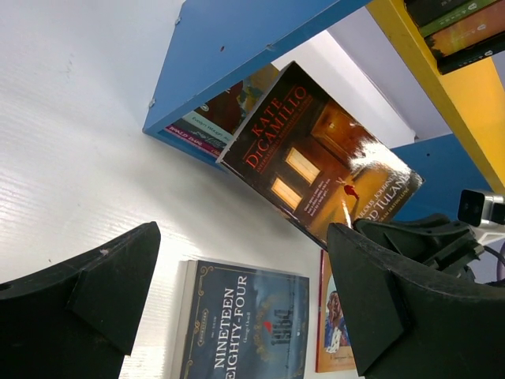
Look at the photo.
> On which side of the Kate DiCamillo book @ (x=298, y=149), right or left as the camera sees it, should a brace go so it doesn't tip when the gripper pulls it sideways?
Left.
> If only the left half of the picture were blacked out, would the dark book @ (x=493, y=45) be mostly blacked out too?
No.
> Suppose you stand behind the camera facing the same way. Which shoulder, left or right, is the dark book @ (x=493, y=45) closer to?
Right.
